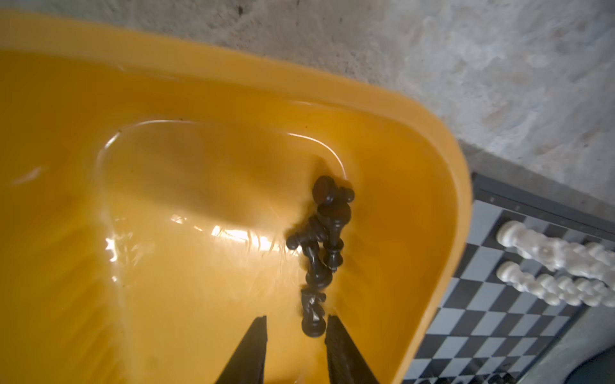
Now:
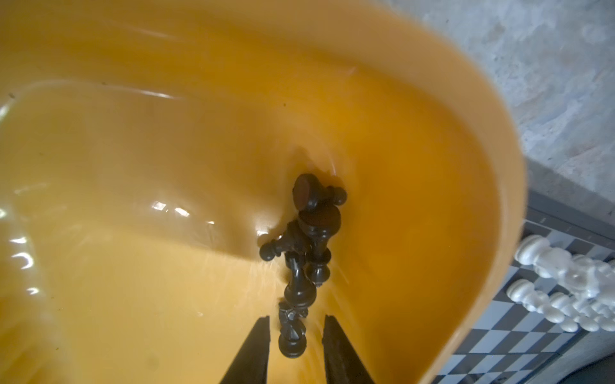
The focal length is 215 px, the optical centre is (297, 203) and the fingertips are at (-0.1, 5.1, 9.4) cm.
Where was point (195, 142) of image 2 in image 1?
[239, 158]
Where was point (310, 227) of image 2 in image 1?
[326, 218]
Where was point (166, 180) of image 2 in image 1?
[216, 187]
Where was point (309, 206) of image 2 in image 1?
[326, 200]
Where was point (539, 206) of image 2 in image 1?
[512, 196]
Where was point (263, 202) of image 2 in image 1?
[290, 201]
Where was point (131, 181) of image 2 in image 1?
[190, 189]
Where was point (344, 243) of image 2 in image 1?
[354, 233]
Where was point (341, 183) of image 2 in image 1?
[350, 185]
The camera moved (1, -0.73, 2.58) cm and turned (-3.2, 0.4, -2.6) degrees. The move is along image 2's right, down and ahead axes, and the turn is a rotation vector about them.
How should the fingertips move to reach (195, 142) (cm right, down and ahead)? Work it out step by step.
In image 1: (239, 158)
Lens distortion: small
Without the rotation = (239, 158) rotated by (3.2, -0.4, 2.6) degrees = (239, 143)
Parallax in x = 239 - 195 = 44 px
Pixels from centre = 239 - 297 = -58 px
Depth = (focal length * move right - pixels from centre * move ahead) / parallax = (215 * 1 - (-58) * 2.58) / 44 = (215 - (-149.64)) / 44 = 364.64 / 44 = 8.3 cm
Right of the camera ≈ -3.9 cm
Down from the camera ≈ -2.2 cm
Offset = (right, down, depth) - fingertips = (-3.9, -2.2, 8.3) - (-0.1, 5.1, 9.4) = (-3.8, -7.3, -1.1) cm
If I closed now, would that point be between the fingertips? no
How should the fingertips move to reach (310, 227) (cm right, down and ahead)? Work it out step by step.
In image 1: (326, 218)
Lens distortion: small
Without the rotation = (326, 218) rotated by (3.2, -0.4, 2.6) degrees = (324, 207)
Parallax in y = 207 - 227 = -20 px
Pixels from centre = 207 - 203 = 4 px
Depth = (focal length * move down - pixels from centre * move ahead) / parallax = (215 * (-0.73) - 4 * 2.58) / (-20) = (-156.95 - 10.32) / (-20) = -167.27 / (-20) = 8.4 cm
Right of the camera = (x - centre x) * depth / focal length = (310 - 297) * 8.4 / 215 = 0.5 cm
Down from the camera = (y - centre y) * depth / focal length = (227 - 203) * 8.4 / 215 = 0.9 cm
Offset = (right, down, depth) - fingertips = (0.5, 0.9, 8.4) - (-0.1, 5.1, 9.4) = (0.6, -4.2, -1.0) cm
If I closed now, would that point be between the fingertips? no
